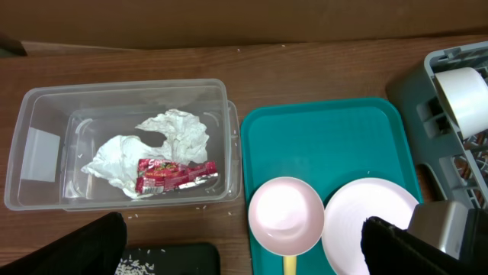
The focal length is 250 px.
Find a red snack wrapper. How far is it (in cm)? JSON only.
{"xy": [165, 176], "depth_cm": 42.2}
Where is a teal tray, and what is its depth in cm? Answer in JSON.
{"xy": [329, 143], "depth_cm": 46.5}
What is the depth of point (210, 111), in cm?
47.5
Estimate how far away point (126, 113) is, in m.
0.470
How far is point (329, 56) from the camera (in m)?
0.517
